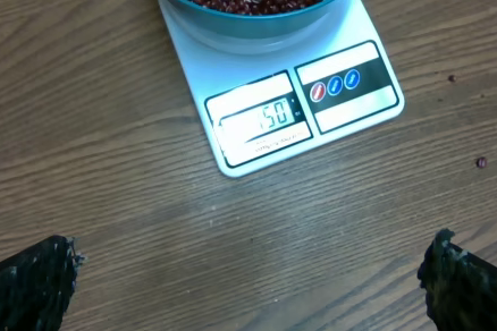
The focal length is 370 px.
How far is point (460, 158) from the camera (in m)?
0.290
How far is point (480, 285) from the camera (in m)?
0.075
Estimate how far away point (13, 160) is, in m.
0.286
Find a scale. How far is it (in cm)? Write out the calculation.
Position in the image: (292, 91)
Endpoints: (191, 89), (372, 22)
Size in the image = √((372 - 191)² + (89 - 22)²) = 193 px
Actual size ≈ 15.1 cm
Depth = focal length × actual size / size in the image = 370 × 15.1 / 193 = 28.9 cm
